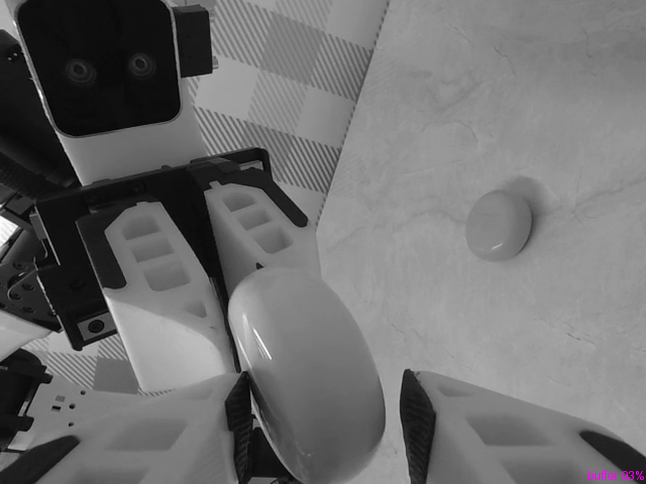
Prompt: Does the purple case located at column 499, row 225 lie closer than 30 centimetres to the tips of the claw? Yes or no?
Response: Yes.

